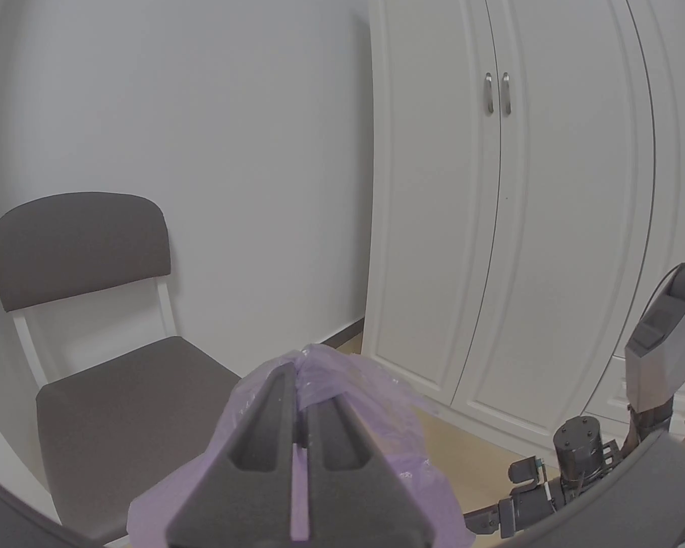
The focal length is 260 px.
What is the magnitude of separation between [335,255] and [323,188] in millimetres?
295

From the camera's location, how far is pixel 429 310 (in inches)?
33.28

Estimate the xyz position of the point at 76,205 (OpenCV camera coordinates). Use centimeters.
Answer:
(-51.4, -11.6, 33.1)

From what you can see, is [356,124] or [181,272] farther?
[356,124]

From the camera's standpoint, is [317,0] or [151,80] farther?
[317,0]

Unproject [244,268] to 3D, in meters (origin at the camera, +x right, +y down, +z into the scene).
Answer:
(-0.308, -0.014, 0.787)

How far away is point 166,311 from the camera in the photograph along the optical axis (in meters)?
0.567

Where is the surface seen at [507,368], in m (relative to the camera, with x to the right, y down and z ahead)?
(0.494, 0.290, 0.718)

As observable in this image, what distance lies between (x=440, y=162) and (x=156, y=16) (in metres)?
0.870

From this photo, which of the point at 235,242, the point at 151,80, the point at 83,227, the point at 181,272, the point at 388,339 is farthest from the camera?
the point at 388,339

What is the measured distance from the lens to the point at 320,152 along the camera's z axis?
35.45 inches

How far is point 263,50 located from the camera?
59.8 cm

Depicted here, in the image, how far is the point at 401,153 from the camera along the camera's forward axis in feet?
2.491

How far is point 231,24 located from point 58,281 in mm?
810

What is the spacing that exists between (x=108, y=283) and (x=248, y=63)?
2.345ft

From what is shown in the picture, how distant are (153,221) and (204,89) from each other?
1.261ft

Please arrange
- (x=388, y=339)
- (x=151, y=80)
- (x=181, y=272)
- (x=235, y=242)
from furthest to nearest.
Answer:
1. (x=388, y=339)
2. (x=235, y=242)
3. (x=181, y=272)
4. (x=151, y=80)

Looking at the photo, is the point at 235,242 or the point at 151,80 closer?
the point at 151,80

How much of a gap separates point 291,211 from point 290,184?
93 millimetres

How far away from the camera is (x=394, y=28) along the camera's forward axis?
61.3cm

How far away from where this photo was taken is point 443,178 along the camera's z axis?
0.702m

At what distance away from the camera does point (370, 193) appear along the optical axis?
120.8 cm

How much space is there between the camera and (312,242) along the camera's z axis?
0.994m
